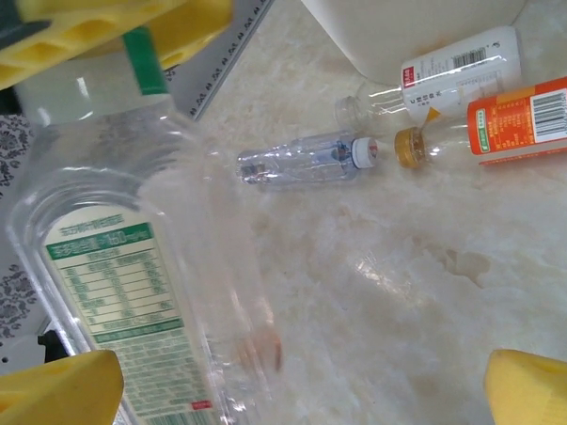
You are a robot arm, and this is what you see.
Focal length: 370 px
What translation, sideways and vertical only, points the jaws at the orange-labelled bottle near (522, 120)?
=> Relative to where the gripper currently aims, the orange-labelled bottle near (522, 120) lies 18 cm to the right and 2 cm up.
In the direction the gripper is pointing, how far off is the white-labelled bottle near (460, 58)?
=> The fingertips would come level with the white-labelled bottle near (460, 58) after a forward move of 30 cm.
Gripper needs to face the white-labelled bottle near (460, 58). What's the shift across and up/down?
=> The gripper is lined up with the white-labelled bottle near (460, 58) once it moves 14 cm to the right and 7 cm up.
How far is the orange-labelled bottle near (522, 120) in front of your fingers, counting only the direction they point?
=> The fingertips would come level with the orange-labelled bottle near (522, 120) after a forward move of 23 cm.
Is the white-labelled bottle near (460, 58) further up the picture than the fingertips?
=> Yes.
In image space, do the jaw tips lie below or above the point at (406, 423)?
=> In the image, the jaw tips are above the point at (406, 423).
